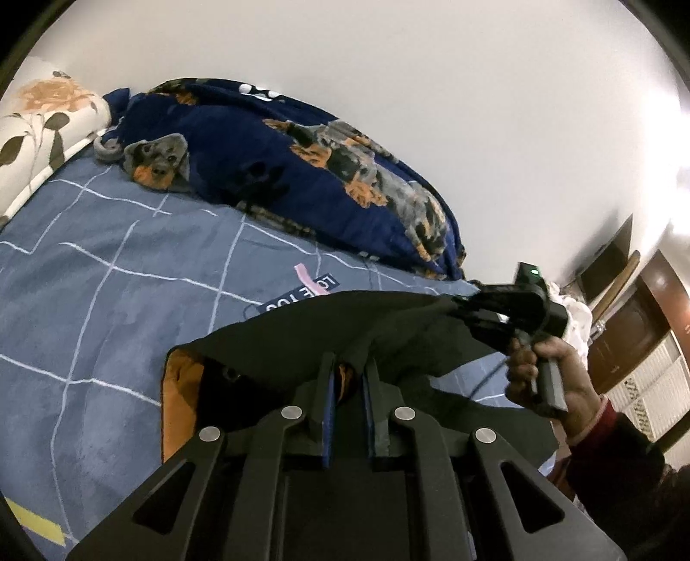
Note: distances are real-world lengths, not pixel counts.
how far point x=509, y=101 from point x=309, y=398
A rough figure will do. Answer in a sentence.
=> Point x=509, y=101 and point x=309, y=398 sit about 76cm from each other.
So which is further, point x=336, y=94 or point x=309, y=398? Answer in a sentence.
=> Of point x=336, y=94 and point x=309, y=398, the more distant from the viewpoint is point x=336, y=94.
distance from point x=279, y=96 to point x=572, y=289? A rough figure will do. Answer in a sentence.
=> The direct distance between point x=279, y=96 and point x=572, y=289 works out to 180cm.
